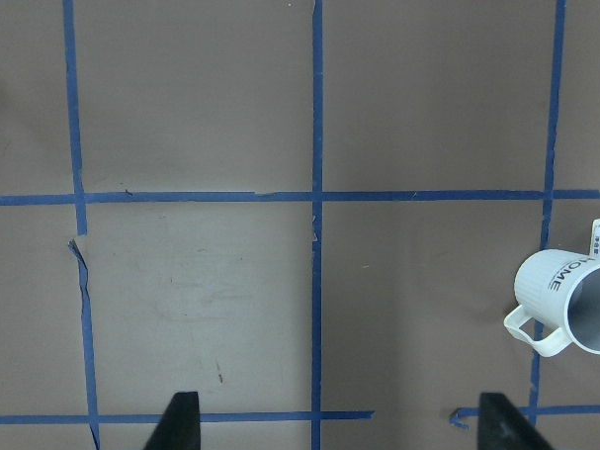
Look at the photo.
Is the cup at pixel (564, 289) less than 10 centimetres away from the gripper tips or not? Return a boolean. false
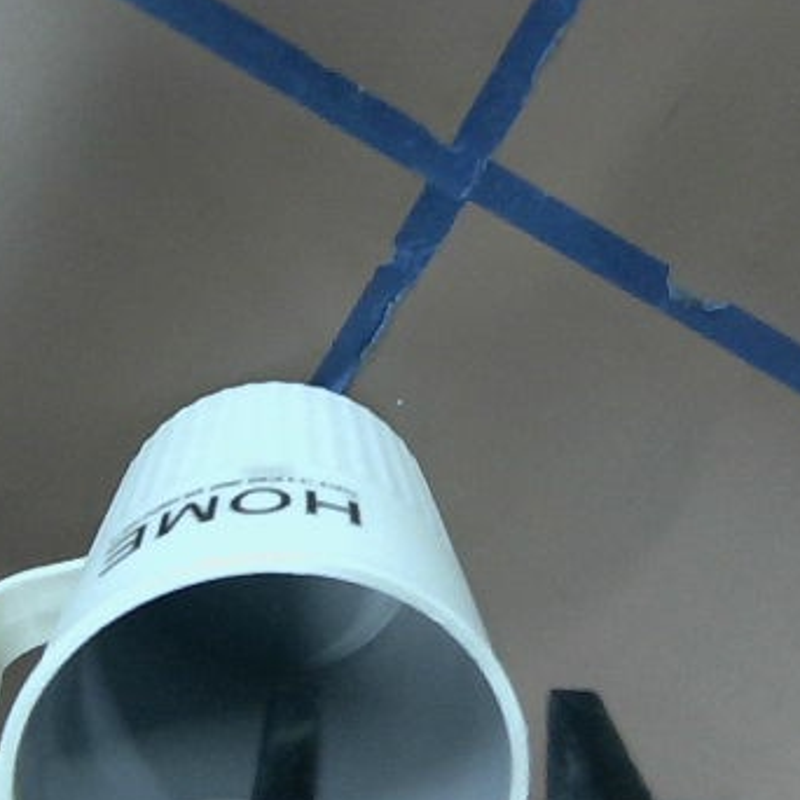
Is the cup at pixel (272, 553) less than 1.7 centimetres away from the gripper tips or not? Return a boolean. false
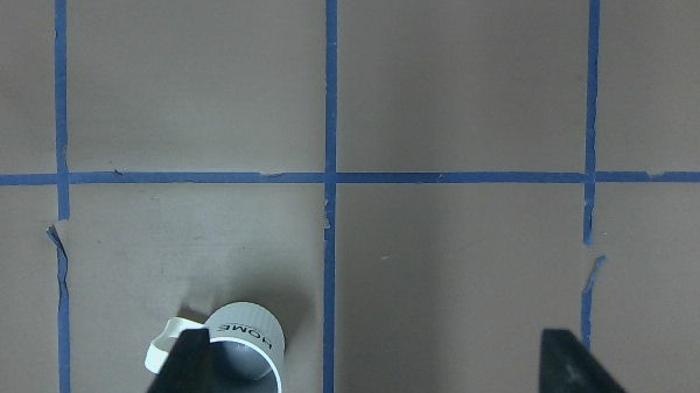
Is the cup at pixel (247, 339) less than 17 centimetres away from the gripper tips or not? Return a boolean. false
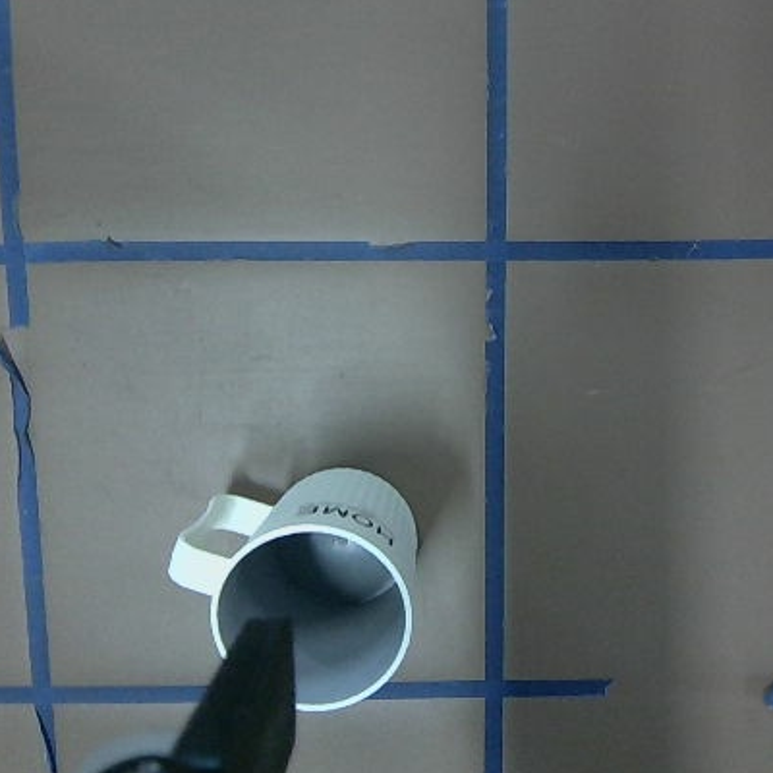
Is the cup at pixel (323, 559) less than 14 centimetres away from the gripper tips or not? Return a boolean. false
